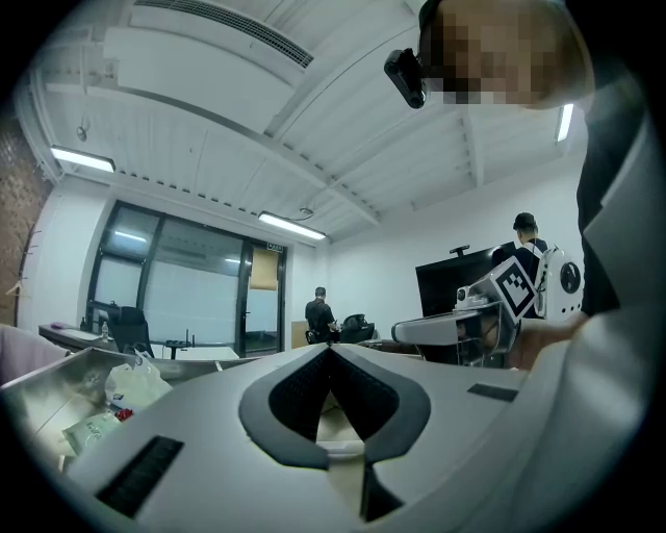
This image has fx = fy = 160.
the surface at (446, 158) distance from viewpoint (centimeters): 163.2
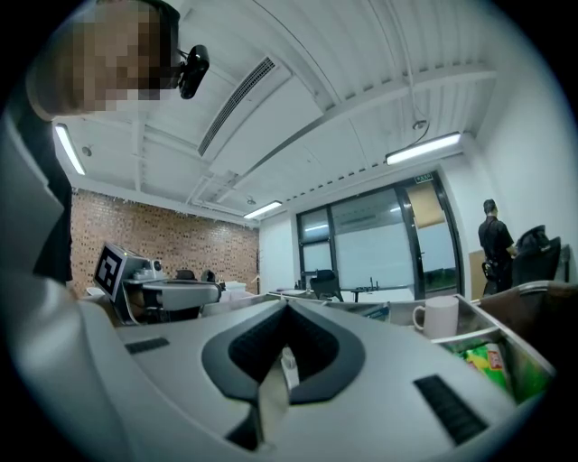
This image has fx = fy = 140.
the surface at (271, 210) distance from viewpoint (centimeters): 420.5
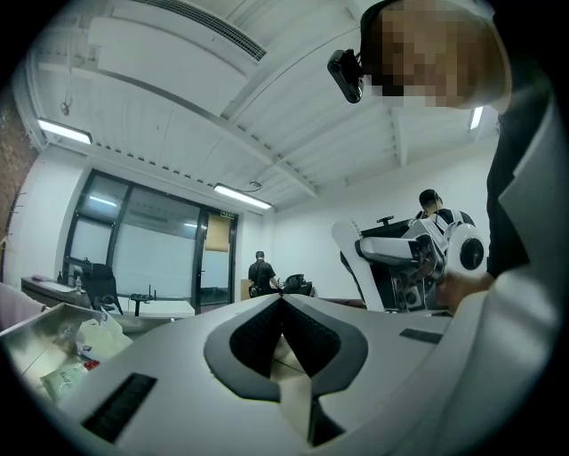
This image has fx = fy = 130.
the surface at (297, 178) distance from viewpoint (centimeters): 258.9
